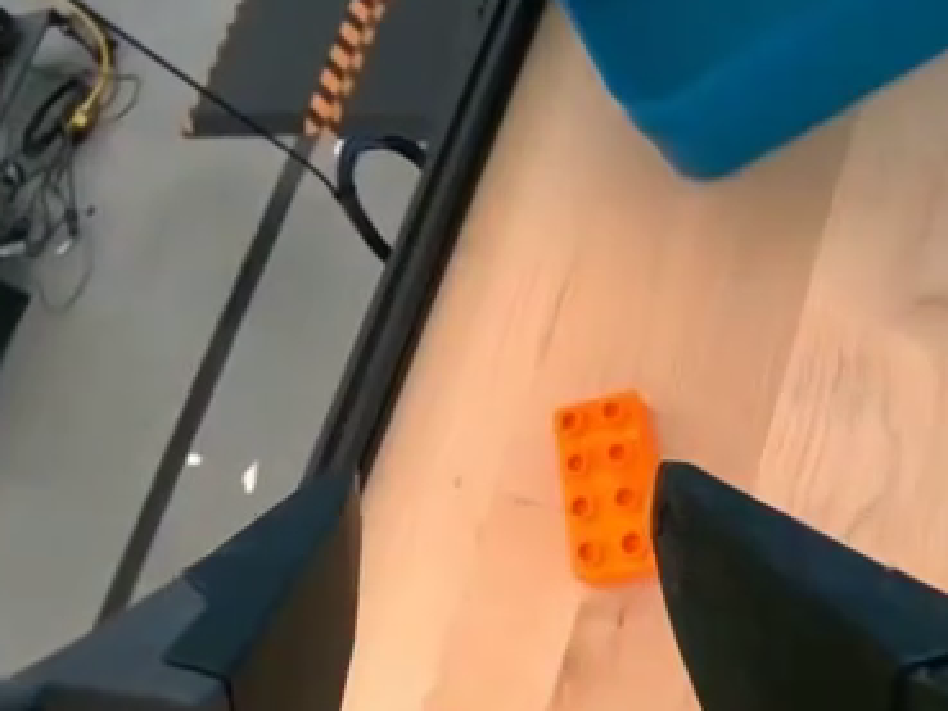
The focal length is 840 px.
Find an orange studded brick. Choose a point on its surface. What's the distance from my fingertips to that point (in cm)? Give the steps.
Where the fingertips would meet: at (505, 515), depth ≈ 11.0 cm
Orange studded brick: at (610, 488), depth ≈ 29.0 cm
Forward = object depth − fingertip depth = 29.0 − 11.0 = 18.0 cm
Right of the fingertips ≈ 5.3 cm
Down from the fingertips ≈ 2.2 cm
Straight-line distance = √(forward² + right² + down²) = √(18.0² + 5.3² + 2.2²) = 18.9 cm
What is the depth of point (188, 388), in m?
1.781
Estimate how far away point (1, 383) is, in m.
2.184
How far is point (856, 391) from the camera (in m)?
0.276
